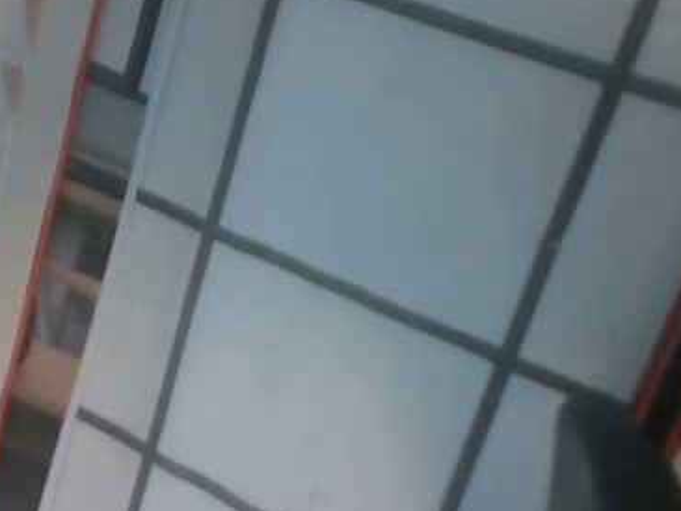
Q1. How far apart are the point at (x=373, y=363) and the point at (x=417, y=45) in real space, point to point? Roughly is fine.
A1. Estimated: 5 centimetres.

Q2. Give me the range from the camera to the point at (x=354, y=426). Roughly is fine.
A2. About 17 centimetres.

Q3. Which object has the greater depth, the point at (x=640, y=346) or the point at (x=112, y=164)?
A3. The point at (x=112, y=164) is more distant.

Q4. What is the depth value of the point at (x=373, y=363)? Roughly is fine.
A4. I'd say 17 centimetres.

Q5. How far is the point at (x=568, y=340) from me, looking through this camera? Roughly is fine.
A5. About 15 centimetres.

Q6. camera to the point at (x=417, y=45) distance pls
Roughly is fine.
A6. It's 15 centimetres away.

